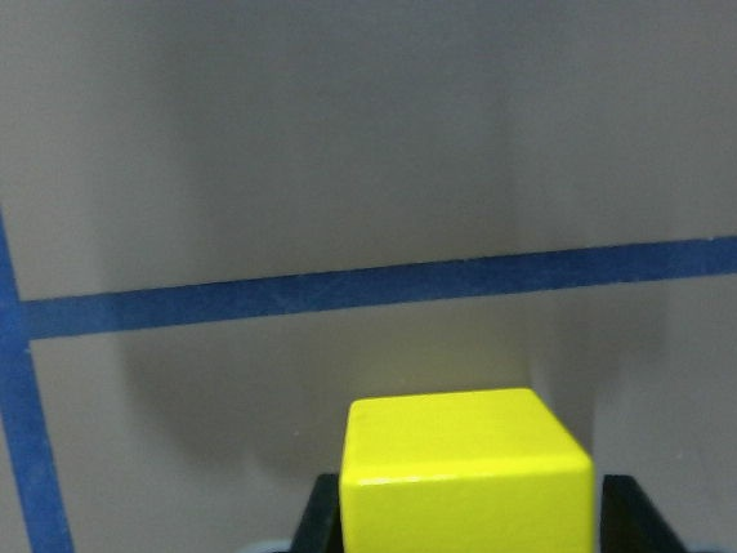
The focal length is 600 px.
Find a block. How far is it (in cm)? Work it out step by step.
Pixel: (468, 493)
Endpoints: (342, 503), (592, 503)
Apparent span = 592 - 342 = 250 px
Actual span ≈ 4.9 cm
Distance from the camera = focal length × actual span / apparent span = 600 × 4.9 / 250 = 11.8 cm
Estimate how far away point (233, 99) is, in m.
0.14
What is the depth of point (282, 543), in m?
0.17
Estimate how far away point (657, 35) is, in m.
0.15
